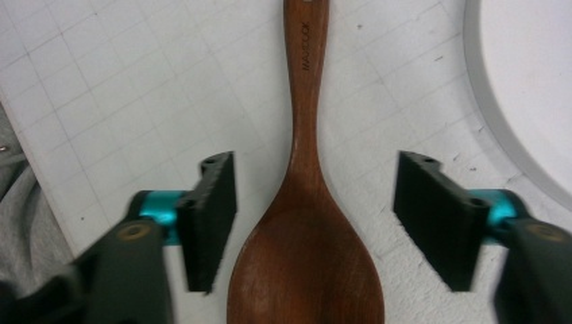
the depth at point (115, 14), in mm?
168 millimetres
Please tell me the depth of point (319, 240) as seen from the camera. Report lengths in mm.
136 millimetres
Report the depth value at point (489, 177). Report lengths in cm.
14.5 centimetres
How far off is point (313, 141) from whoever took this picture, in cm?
14.0 centimetres
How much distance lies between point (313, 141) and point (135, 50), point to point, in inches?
4.5 inches
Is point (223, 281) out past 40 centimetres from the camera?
nope
